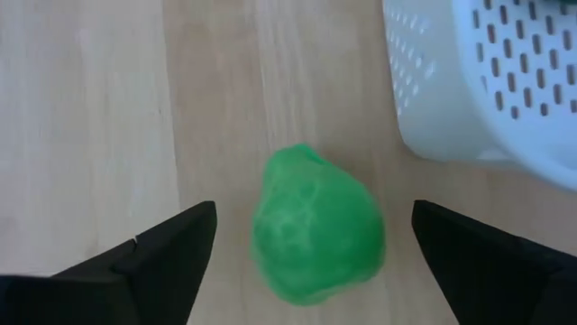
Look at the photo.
Distance from the claw tips to the white basket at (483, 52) is estimated at 0.100 m.
